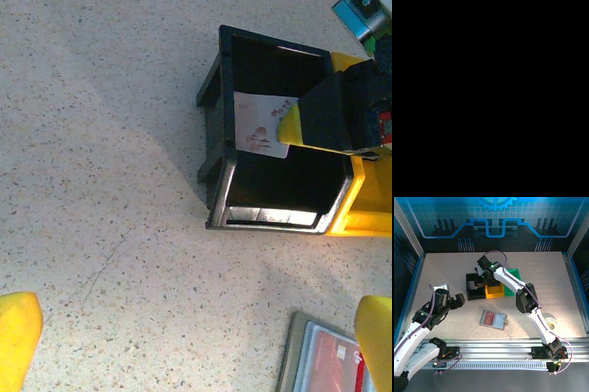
**Question:** hey which is further back, the spot at x=237, y=87 or the red card located at x=337, y=364
**Answer:** the spot at x=237, y=87

**Question:** hey which is further back, the spot at x=281, y=174 or the spot at x=377, y=333
**Answer:** the spot at x=281, y=174

**Question:** From the camera, how far is the spot at x=167, y=218? Use meters.
**Answer:** 0.298 m

**Question:** how far apart the spot at x=281, y=174 and the red card located at x=337, y=364
Use meters.
**Answer:** 0.189 m

**Question:** Can you tell how far the spot at x=335, y=331 is from the camera? Use meters.
**Answer:** 0.301 m

**Question:** Along the viewing direction, how far away is the spot at x=68, y=56? Use meters.
**Answer:** 0.325 m

**Question:** Work out how far the spot at x=68, y=56 is from the spot at x=167, y=218. Use meters.
**Answer:** 0.198 m

